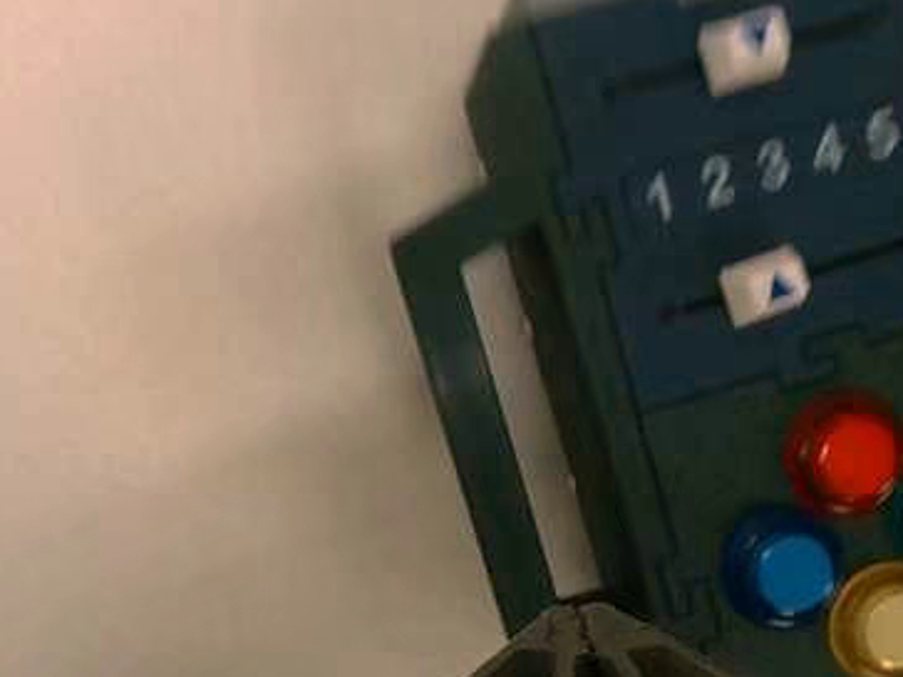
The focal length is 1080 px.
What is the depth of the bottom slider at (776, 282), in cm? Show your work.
Physical size ≈ 2.0 cm
Edges: (725, 300), (807, 272)
Size in pixels = √((807 − 725)² + (300 − 272)²) = 87 px
Distance from the camera = focal length × physical size ÷ size in pixels = 1080 × 2.0 ÷ 87 = 24.8 cm
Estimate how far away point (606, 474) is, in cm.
27.6
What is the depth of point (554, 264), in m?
0.262
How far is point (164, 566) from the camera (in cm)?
34.3
